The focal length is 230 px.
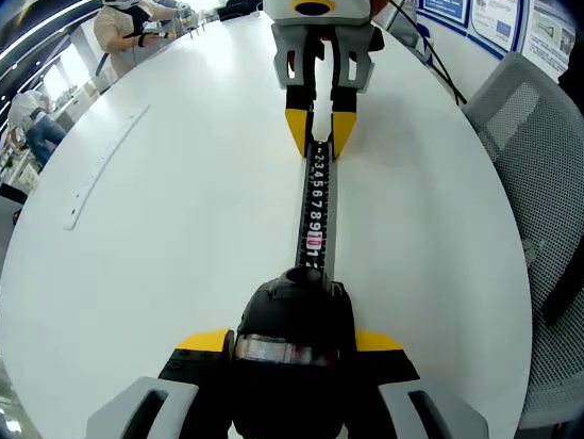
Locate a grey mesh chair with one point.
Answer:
(556,181)

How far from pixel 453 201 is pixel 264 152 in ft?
0.660

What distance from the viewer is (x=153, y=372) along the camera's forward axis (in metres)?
0.130

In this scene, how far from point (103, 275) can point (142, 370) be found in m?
0.116

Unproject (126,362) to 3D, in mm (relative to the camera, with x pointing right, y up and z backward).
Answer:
(-153, -129, -133)

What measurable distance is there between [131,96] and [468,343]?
834 mm

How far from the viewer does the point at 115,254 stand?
0.630 ft

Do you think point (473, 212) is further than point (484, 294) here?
Yes

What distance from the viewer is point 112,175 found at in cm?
26.6

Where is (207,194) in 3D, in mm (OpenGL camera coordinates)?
(-84, 25, -213)

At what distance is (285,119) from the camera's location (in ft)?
0.856

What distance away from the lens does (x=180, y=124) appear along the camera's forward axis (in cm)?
29.6

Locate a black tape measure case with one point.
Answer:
(285, 341)

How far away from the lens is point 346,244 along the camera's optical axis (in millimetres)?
171

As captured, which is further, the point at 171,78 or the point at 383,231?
the point at 171,78

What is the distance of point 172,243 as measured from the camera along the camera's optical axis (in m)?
0.190

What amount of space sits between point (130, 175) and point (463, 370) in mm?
428

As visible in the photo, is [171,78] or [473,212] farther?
[171,78]

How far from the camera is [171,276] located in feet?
0.567
